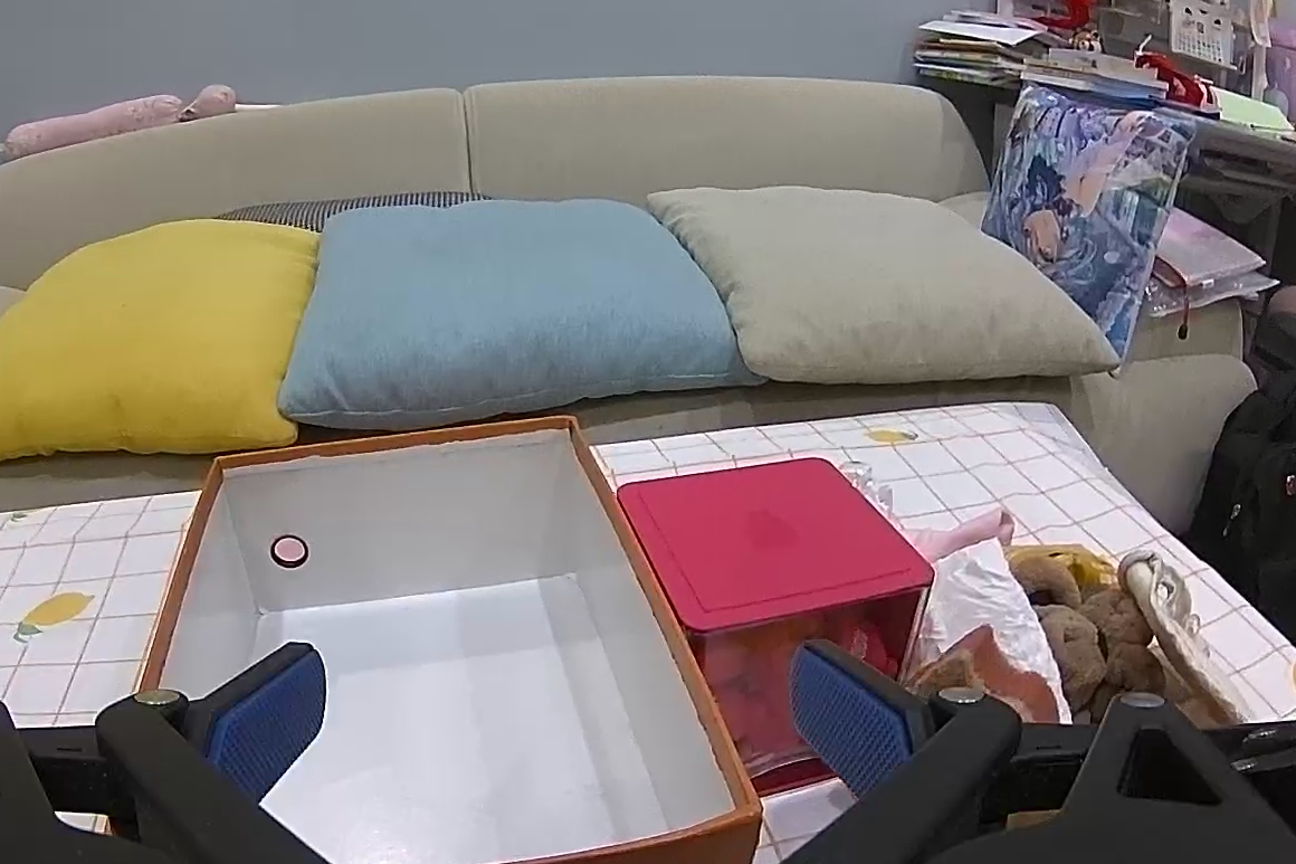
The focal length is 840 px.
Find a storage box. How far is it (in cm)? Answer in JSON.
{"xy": [766, 558], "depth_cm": 35.5}
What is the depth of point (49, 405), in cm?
68.3
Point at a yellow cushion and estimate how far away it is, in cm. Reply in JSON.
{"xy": [152, 341], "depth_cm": 72.1}
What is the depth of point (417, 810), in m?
0.38
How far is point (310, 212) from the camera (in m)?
1.20
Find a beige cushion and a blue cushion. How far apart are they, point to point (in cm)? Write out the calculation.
Beige cushion: pixel (835, 285), depth: about 76.8 cm
Blue cushion: pixel (438, 315), depth: about 73.9 cm
Gap in the image plane: about 37.9 cm
Depth gap = 76.8 - 73.9 = 2.9 cm
Total distance = sqrt(gap in the image plane^2 + depth gap^2) = sqrt(37.9^2 + 2.9^2) = 38.0 cm
